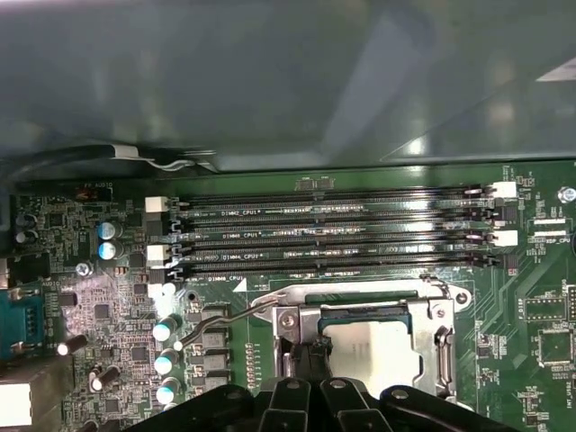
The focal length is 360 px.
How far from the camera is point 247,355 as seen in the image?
169mm

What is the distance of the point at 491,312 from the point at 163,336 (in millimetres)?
155

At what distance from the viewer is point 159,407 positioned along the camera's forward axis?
166 millimetres

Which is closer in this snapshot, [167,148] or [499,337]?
[167,148]

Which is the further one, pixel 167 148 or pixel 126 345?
pixel 126 345

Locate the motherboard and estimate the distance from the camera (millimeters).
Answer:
(107, 307), 169 millimeters

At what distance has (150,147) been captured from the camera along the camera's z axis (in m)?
0.126

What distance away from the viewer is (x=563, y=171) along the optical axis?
0.552 ft

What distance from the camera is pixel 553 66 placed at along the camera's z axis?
6.2 centimetres

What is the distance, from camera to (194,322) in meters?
0.169

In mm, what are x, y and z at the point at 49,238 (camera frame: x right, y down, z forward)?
(-113, 8, 168)

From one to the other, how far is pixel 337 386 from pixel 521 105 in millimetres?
94

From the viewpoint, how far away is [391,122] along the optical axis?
0.098 metres

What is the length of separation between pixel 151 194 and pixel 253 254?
56 mm

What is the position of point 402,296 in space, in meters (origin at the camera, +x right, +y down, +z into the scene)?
(0.054, 0.035, 0.166)

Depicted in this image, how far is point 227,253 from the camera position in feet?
0.546

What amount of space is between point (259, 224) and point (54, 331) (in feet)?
0.364
